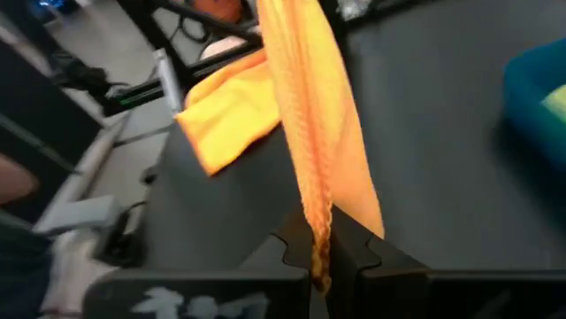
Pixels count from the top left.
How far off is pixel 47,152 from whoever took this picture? 210.2 centimetres
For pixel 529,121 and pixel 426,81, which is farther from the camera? pixel 426,81
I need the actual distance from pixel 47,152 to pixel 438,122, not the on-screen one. 262.0 centimetres
